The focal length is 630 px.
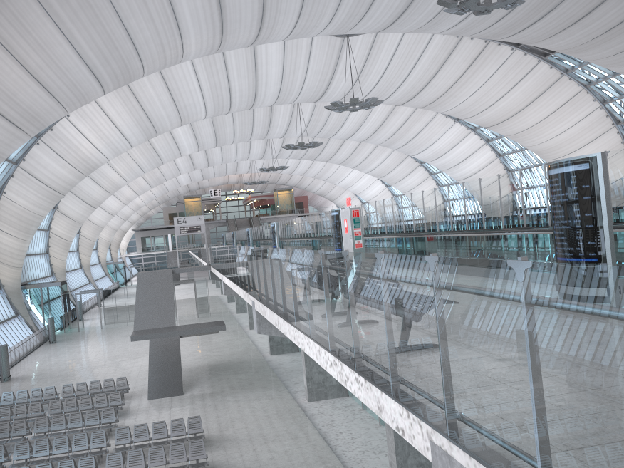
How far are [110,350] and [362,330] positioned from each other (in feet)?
121

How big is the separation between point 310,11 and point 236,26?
144 inches

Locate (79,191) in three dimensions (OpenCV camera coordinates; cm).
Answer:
(-2244, -412, 6053)

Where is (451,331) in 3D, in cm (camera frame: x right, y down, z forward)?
(77, 53, 348)

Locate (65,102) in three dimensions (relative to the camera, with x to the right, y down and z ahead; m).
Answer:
(-11.35, -6.04, 28.86)

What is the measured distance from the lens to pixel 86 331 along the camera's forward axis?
162 ft

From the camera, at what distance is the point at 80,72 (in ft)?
89.2

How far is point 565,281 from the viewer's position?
2412 millimetres

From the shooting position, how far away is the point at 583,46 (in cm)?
3648

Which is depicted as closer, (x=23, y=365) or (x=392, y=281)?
(x=392, y=281)

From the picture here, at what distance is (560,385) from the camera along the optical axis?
8.24 ft

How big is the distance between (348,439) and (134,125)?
3218cm

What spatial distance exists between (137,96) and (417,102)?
912 inches

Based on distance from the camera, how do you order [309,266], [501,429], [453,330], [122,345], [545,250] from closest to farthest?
[501,429] → [453,330] → [309,266] → [545,250] → [122,345]

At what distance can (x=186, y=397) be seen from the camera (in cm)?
2552

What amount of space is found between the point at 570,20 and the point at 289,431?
86.3 feet

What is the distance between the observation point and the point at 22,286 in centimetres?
4901

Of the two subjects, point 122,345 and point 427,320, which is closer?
point 427,320

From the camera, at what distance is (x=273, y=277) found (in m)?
10.1

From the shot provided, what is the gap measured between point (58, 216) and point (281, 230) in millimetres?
25812

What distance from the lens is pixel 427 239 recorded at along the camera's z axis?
1602cm

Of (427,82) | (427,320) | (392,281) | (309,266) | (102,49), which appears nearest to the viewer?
(427,320)
